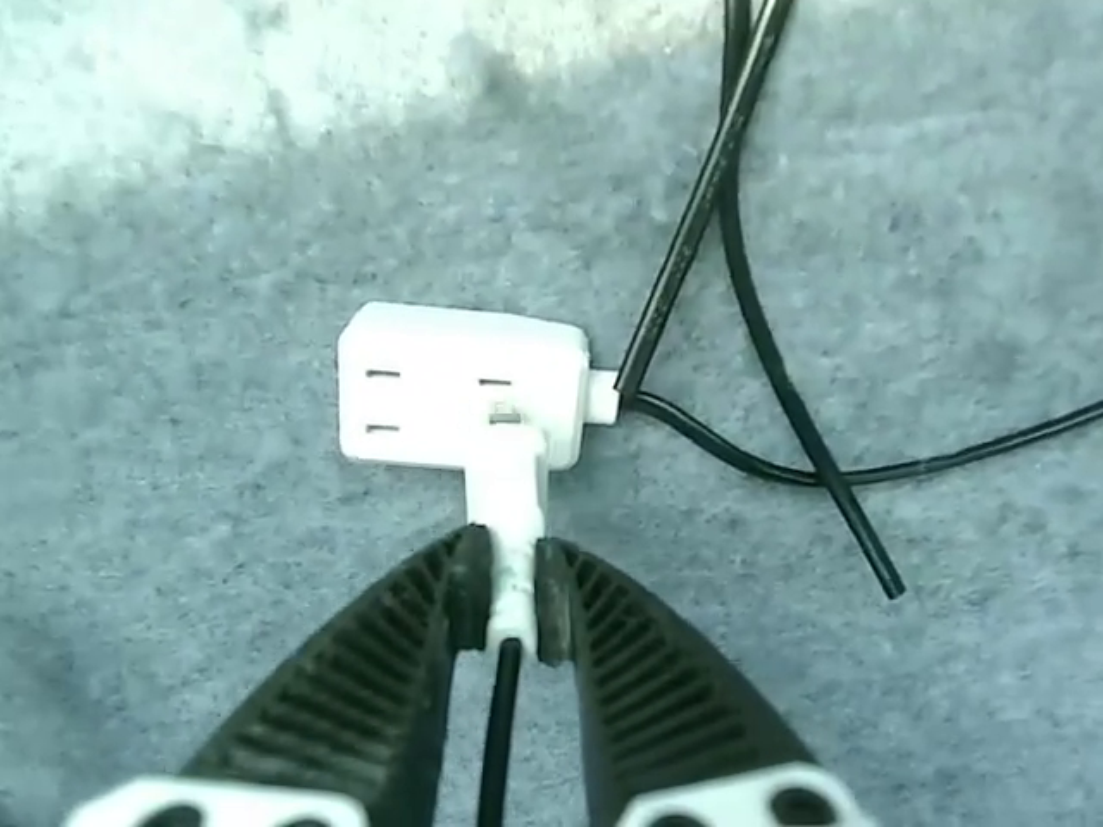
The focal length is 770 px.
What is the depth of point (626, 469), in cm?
17.8
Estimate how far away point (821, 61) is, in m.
0.145
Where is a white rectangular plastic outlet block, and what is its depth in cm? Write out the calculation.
Position in the image: (426, 374)
Edges: (339, 379), (615, 400)
Apparent size = sqrt((615 - 339)**2 + (400 - 379)**2) = 277 px
Real size ~ 5.7 cm
Depth = focal length * real size / apparent size = 770 * 5.7 / 277 = 15.8 cm
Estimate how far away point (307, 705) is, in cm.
8.8
